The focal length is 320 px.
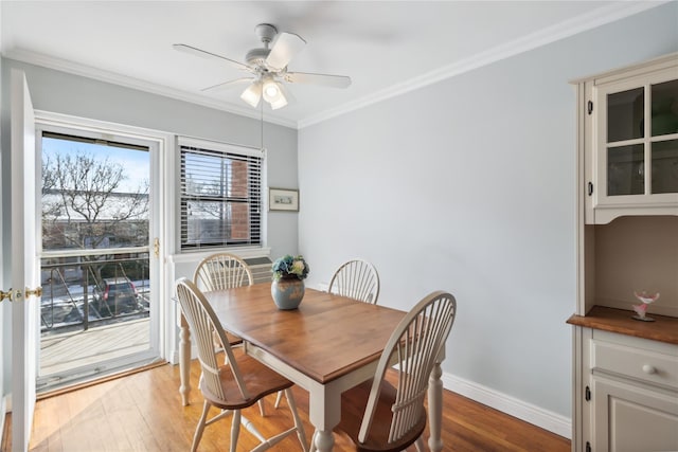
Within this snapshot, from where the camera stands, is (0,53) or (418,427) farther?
(0,53)

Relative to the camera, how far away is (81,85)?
7.91ft

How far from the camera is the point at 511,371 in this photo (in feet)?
6.99

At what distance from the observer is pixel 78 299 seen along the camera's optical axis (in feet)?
8.50

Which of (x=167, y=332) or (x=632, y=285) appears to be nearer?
(x=632, y=285)

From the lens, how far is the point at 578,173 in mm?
1601

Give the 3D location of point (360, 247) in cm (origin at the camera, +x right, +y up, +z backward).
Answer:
(21, -21, -312)

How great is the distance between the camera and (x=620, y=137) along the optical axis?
59.4 inches

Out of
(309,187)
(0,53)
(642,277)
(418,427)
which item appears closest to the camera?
(418,427)

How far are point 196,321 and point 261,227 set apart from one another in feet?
7.08

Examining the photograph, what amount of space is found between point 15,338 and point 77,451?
30.6 inches

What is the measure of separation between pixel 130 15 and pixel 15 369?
6.38 ft

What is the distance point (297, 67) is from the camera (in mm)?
2416

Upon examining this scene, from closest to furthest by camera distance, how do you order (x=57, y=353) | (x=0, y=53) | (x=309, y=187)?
(x=0, y=53), (x=57, y=353), (x=309, y=187)

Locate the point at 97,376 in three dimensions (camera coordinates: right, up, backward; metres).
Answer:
(-1.97, -1.23, -2.59)

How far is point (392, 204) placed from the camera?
112 inches

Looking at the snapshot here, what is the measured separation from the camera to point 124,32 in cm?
195

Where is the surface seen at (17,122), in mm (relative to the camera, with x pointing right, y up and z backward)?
(-1566, 506, -1543)

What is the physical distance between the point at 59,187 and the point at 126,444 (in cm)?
193

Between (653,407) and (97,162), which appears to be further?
(97,162)

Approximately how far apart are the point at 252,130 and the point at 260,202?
0.79 meters

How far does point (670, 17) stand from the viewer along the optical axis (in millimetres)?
1604

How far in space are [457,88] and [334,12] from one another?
1122 millimetres
